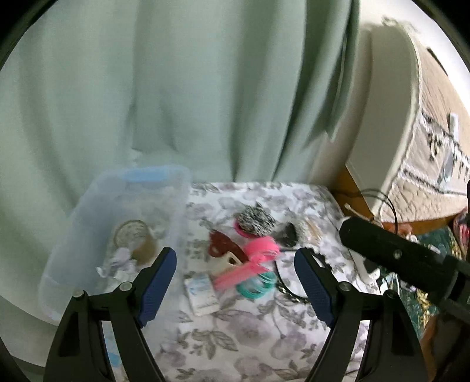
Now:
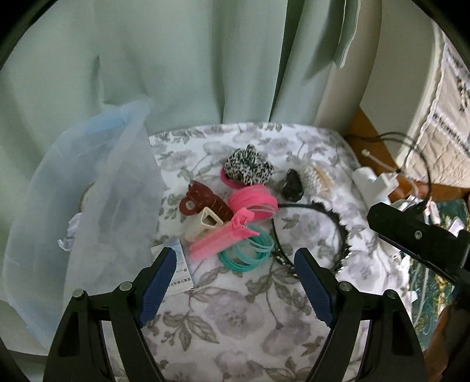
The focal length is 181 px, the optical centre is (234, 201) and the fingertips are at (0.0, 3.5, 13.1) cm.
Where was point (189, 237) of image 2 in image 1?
[215, 273]
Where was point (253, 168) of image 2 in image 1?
[260, 222]
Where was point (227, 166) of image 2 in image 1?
[240, 220]
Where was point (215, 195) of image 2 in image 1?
[233, 243]
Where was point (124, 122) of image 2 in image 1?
[165, 179]
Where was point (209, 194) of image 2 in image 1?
[228, 241]
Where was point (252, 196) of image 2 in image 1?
[263, 245]
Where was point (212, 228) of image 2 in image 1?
[234, 266]
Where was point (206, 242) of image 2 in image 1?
[228, 276]
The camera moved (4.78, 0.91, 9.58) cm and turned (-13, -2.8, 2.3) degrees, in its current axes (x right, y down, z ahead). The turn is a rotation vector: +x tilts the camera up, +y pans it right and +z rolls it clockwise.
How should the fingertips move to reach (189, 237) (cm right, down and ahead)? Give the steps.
Same point in image 1: (215, 273)
Lens distortion: small
With the camera's turn undone = (215, 273) rotated by (13, 2.8, -2.3) degrees = (227, 229)
Shift in x = 227 - 189 = 38 px
Pixels from centre = 227 - 234 = -7 px
Depth = (focal length × move right - pixels from centre × move ahead) / shift = (181 × 4.78 - (-7) × 9.58) / 38 = (865.18 - (-67.06)) / 38 = 932.24 / 38 = 24.5 cm
Right of the camera ≈ -6.2 cm
Down from the camera ≈ 5.0 cm
Offset = (right, down, depth) - fingertips = (-6.2, 5.0, 24.5) - (0.0, 3.5, 13.1) = (-6.2, 1.5, 11.4) cm
Between the fingers? no
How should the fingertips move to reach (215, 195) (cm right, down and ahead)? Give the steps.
Same point in image 1: (233, 243)
Lens distortion: small
With the camera's turn undone = (233, 243) rotated by (13, 2.8, -2.3) degrees = (243, 201)
Shift in x = 243 - 215 = 28 px
Pixels from centre = 243 - 234 = 9 px
Depth = (focal length × move right - pixels from centre × move ahead) / shift = (181 × 4.78 - 9 × 9.58) / 28 = (865.18 - 86.22) / 28 = 778.96 / 28 = 27.8 cm
Right of the camera = (x - centre x) × depth / focal length = (215 - 234) × 27.8 / 181 = -2.9 cm
Down from the camera = (y - centre y) × depth / focal length = (195 - 201) × 27.8 / 181 = -0.9 cm
Offset = (right, down, depth) - fingertips = (-2.9, -0.9, 27.8) - (0.0, 3.5, 13.1) = (-2.9, -4.4, 14.7) cm
Between the fingers? no
